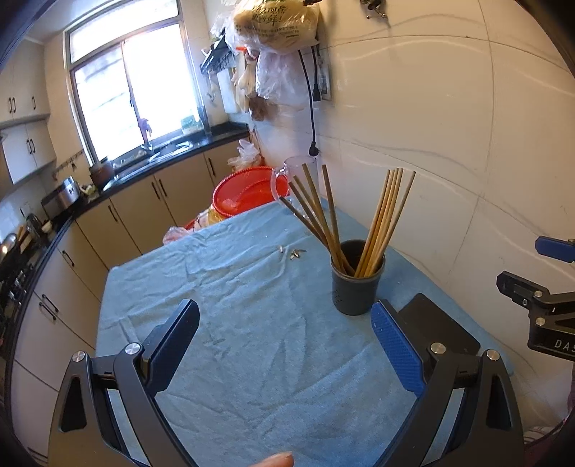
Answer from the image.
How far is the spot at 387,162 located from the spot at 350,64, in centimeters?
28.3 cm
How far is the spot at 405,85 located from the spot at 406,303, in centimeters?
43.9 cm
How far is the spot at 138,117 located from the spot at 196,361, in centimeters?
202.4 cm
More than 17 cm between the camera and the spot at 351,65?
yes
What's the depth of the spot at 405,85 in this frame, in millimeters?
328 mm
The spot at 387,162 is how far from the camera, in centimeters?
49.6 cm
